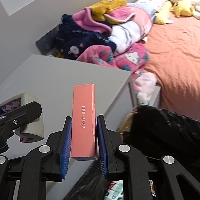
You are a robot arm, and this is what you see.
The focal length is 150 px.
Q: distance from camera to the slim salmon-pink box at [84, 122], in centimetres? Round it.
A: Approximately 11 cm.
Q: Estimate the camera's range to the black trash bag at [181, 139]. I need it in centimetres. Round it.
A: Approximately 31 cm.
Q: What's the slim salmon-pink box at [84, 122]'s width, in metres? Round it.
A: Approximately 0.02 m.
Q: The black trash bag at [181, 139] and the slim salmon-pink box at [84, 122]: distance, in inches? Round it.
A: Approximately 13 in.
